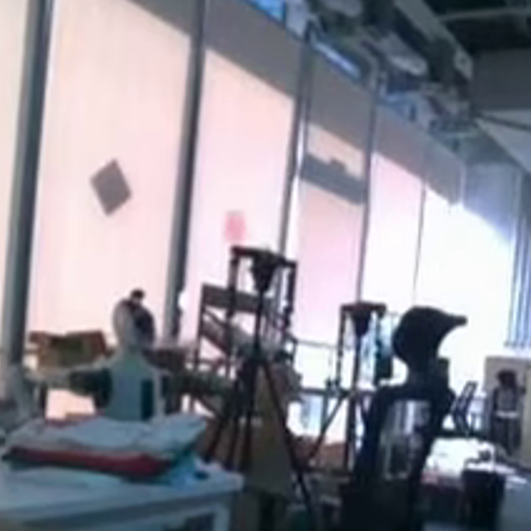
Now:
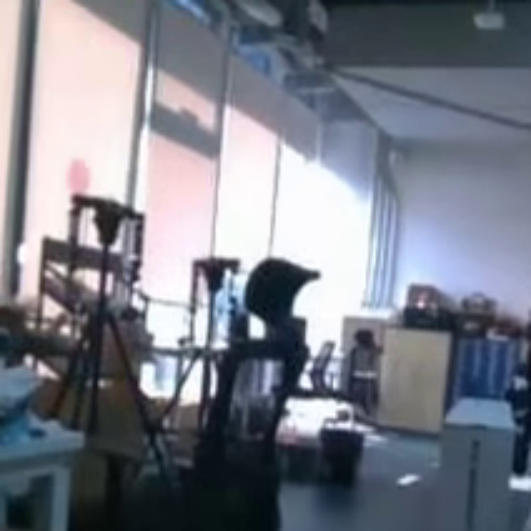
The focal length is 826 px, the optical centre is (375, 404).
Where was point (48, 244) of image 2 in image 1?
[207, 290]
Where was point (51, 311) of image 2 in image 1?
[208, 353]
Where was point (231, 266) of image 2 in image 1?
[378, 310]
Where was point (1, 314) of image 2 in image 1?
[163, 356]
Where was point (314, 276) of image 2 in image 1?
[460, 322]
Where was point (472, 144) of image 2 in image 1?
out of view
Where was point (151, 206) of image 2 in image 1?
[301, 253]
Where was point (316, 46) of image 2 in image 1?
[461, 92]
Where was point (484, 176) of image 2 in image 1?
out of view
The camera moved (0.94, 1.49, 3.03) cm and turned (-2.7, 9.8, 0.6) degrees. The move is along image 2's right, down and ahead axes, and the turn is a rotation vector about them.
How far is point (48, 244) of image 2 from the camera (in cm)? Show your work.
In image 1: (207, 290)
Lens distortion: small
With the camera's turn undone = (207, 290) rotated by (2.7, -9.8, -0.6) degrees = (49, 246)
Parallax in y = 246 − 244 = 2 px, too small to triangulate
Depth by eye ≈ 542.9 cm
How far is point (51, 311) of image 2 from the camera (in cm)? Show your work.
In image 1: (208, 353)
Lens distortion: small
With the camera's turn undone = (208, 353) rotated by (2.7, -9.8, -0.6) degrees = (52, 313)
Parallax in y = 313 − 311 = 2 px, too small to triangulate
Depth by eye ≈ 537.8 cm
